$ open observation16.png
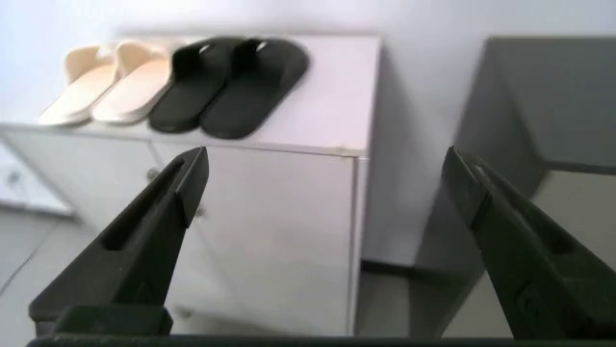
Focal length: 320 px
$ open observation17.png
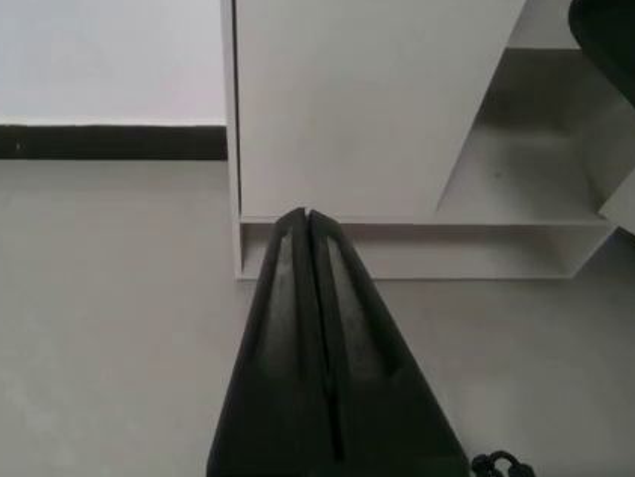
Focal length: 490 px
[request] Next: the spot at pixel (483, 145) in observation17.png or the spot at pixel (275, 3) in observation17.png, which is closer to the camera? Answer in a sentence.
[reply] Of the spot at pixel (275, 3) in observation17.png and the spot at pixel (483, 145) in observation17.png, the one nearer the lens is the spot at pixel (275, 3) in observation17.png.
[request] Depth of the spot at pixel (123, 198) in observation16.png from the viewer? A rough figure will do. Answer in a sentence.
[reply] The z-distance from the camera to the spot at pixel (123, 198) in observation16.png is 55 cm.
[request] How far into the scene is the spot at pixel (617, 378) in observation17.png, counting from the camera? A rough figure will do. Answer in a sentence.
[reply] The camera sees the spot at pixel (617, 378) in observation17.png at a depth of 64 cm.
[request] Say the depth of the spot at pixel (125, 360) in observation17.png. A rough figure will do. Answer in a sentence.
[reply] Seen from the camera, the spot at pixel (125, 360) in observation17.png lies at a depth of 56 cm.
